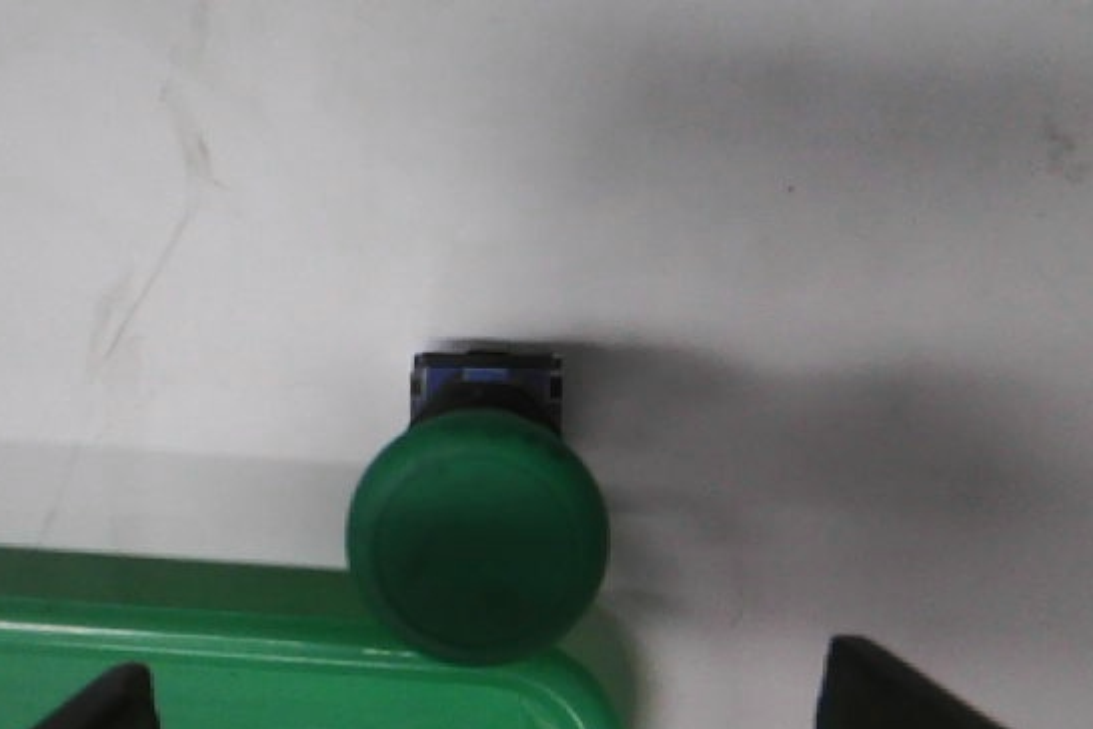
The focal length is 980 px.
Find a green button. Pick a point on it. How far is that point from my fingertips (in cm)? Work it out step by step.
Where the fingertips would meet: pixel (505, 728), depth ≈ 11.7 cm
Green button: pixel (475, 515), depth ≈ 14.4 cm
Forward = object depth - fingertip depth = 14.4 - 11.7 = 2.7 cm
Right of the fingertips ≈ -0.4 cm
Down from the fingertips ≈ -2.3 cm
Total distance = √(forward² + right² + down²) = √(2.7² + (-0.4)² + (-2.3)²) = 3.6 cm
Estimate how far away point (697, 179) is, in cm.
20.5
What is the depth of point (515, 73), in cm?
20.1
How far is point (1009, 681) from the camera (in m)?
0.229
